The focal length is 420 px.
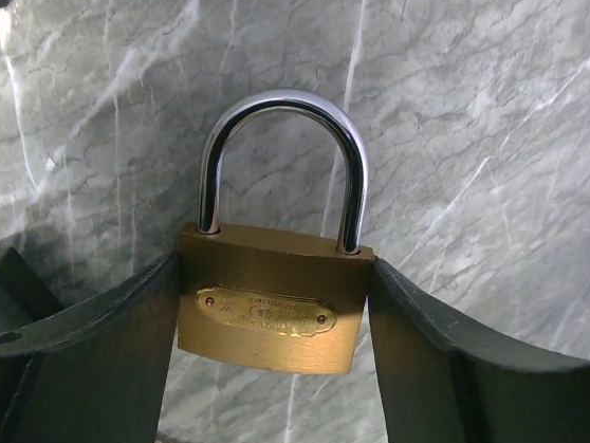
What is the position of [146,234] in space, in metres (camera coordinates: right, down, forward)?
(-0.052, 0.004, 0.144)

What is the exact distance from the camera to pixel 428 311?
0.09 metres

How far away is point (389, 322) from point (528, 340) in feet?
0.77

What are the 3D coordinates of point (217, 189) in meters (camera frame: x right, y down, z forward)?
(-0.025, -0.010, 0.133)

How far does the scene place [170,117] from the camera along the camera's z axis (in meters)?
0.13

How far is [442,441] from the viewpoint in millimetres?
74

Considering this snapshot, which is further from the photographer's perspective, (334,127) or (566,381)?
(334,127)

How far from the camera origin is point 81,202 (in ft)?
0.43

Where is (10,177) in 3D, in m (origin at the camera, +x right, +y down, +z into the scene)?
(-0.084, -0.013, 0.120)

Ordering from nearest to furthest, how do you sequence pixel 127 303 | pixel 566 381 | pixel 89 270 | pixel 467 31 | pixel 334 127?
pixel 566 381 < pixel 127 303 < pixel 334 127 < pixel 89 270 < pixel 467 31

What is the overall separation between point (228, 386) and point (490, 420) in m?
0.15

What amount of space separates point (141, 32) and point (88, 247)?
7.1 cm

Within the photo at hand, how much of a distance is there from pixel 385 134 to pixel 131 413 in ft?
0.43

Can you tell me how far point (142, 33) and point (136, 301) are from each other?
0.08 metres

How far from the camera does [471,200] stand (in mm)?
206

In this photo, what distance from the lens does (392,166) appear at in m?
0.18

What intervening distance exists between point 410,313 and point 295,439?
0.555 feet

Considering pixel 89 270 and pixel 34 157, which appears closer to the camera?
pixel 34 157

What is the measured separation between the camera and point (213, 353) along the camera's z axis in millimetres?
151

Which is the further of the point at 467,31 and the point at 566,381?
the point at 467,31

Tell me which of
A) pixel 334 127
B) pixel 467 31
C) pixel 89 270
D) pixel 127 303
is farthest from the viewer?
pixel 467 31

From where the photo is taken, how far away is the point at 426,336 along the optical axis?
0.267ft

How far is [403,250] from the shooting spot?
20.1 cm
